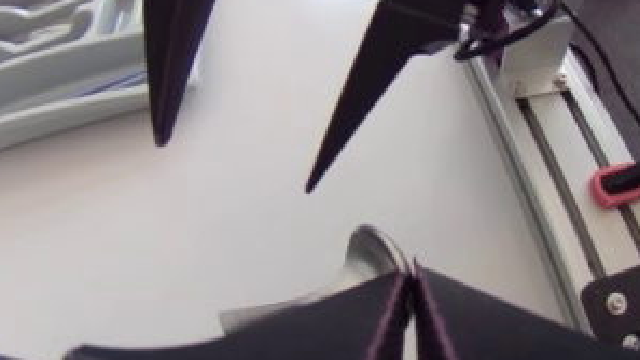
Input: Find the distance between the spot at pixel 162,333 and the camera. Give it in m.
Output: Approx. 0.340 m
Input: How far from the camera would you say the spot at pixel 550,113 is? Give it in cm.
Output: Approx. 34.0 cm
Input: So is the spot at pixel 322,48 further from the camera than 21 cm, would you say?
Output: Yes
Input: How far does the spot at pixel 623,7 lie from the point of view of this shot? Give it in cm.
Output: Approx. 139.8 cm
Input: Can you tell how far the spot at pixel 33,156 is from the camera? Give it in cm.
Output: Approx. 44.8 cm
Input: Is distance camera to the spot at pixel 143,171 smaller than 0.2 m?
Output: No
